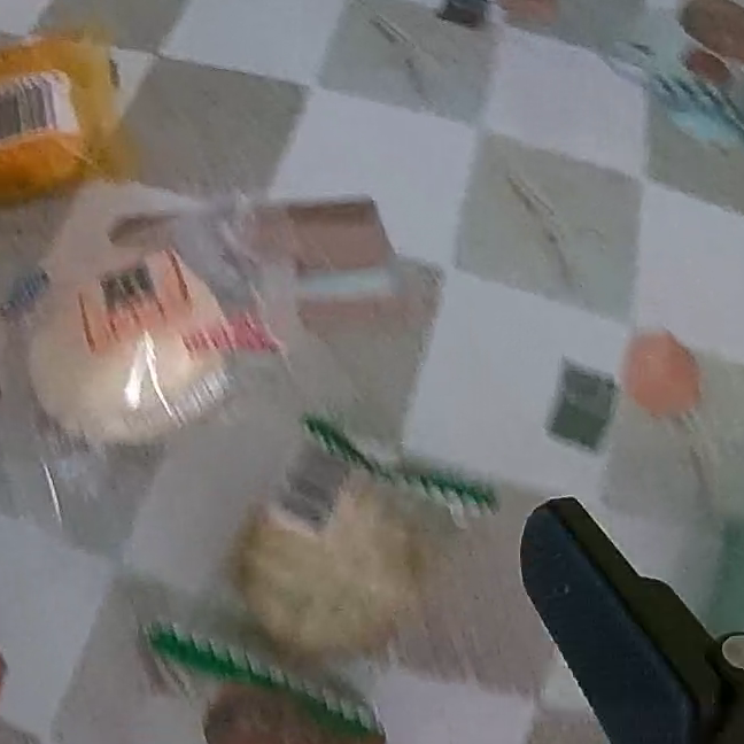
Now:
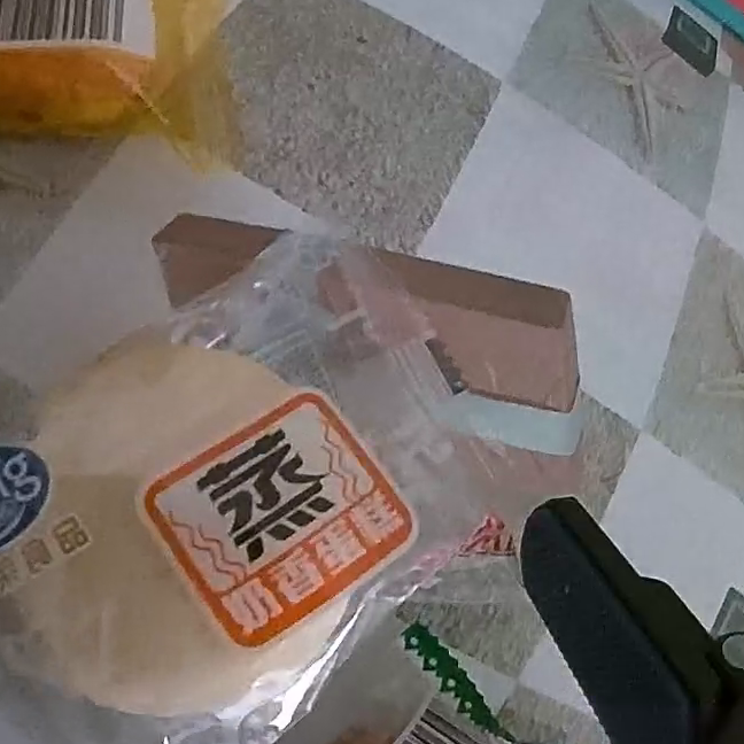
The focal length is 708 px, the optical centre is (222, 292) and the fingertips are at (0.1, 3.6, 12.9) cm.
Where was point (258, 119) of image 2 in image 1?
[156, 154]
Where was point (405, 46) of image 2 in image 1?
[241, 85]
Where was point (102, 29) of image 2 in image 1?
[47, 126]
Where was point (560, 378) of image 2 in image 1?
[376, 250]
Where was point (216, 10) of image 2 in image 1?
[117, 99]
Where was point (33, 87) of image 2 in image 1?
[22, 167]
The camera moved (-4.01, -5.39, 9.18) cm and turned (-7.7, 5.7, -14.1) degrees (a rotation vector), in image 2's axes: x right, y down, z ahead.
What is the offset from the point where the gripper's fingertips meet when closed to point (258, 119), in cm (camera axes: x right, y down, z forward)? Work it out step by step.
In image 1: (156, 154)
Lens distortion: small
Corrected for the turn = (156, 154) rotated by (7.7, -5.7, 14.1) degrees = (131, 29)
Disparity in x = 131 - 258 = -127 px
Pixels from centre = 131 - 222 = -91 px
Depth = (focal length * move right - pixels from centre * move ahead) / disparity = (708 * (-4.01) - (-91) * 9.18) / (-127) = (-2839.08 - (-835.38)) / (-127) = -2003.7 / (-127) = 15.8 cm
Right of the camera = (x - centre x) * depth / focal length = (258 - 222) * 15.8 / 708 = 0.8 cm
Down from the camera = (y - centre y) * depth / focal length = (119 - 292) * 15.8 / 708 = -3.9 cm
From the fingertips = (right, down, depth) - fingertips = (0.8, -3.9, 15.8) - (0.1, 3.6, 12.9) = (0.7, -7.5, 2.9) cm
Between the fingers? no
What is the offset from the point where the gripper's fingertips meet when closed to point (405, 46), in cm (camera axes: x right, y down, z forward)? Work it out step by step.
In image 1: (241, 85)
Lens distortion: large, but it has little effect on this depth
Corrected for the turn = (241, 85) rotated by (7.7, -5.7, 14.1) degrees = (235, -19)
Disparity in x = 235 - 405 = -170 px
Pixels from centre = 235 - 222 = 13 px
Depth = (focal length * move right - pixels from centre * move ahead) / disparity = (708 * (-4.01) - 13 * 9.18) / (-170) = (-2839.08 - 119.34) / (-170) = -2958.42 / (-170) = 17.4 cm
Right of the camera ~ 4.8 cm
Down from the camera ~ -6.5 cm
From the fingertips = (right, down, depth) - fingertips = (4.8, -6.5, 17.4) - (0.1, 3.6, 12.9) = (4.7, -10.1, 4.5) cm
Between the fingers? no
